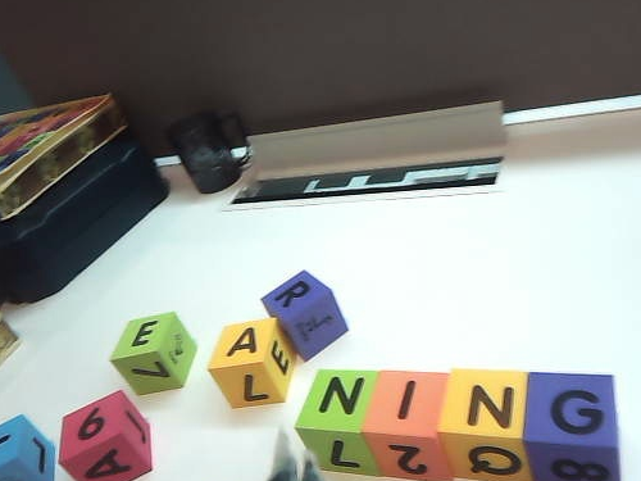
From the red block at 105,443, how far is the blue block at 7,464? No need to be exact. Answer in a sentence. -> The actual distance between the red block at 105,443 and the blue block at 7,464 is close to 9 cm.
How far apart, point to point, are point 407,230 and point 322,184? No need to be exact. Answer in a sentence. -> distance from point 407,230 to point 322,184 is roughly 20 cm
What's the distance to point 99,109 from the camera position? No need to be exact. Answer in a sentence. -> The estimated depth of point 99,109 from the camera is 93 cm.
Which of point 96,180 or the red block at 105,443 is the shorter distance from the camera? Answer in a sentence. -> Between point 96,180 and the red block at 105,443, the one closer to the camera is the red block at 105,443.
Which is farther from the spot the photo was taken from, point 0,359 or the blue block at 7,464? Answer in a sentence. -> Of the two, point 0,359 and the blue block at 7,464, the farther is point 0,359.
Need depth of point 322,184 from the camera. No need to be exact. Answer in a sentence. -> The distance from the camera to point 322,184 is 81 cm.
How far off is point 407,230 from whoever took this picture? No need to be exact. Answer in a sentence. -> In this image, the depth of point 407,230 is roughly 66 cm.
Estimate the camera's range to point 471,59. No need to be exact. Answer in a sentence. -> From the lens, point 471,59 is about 70 cm away.
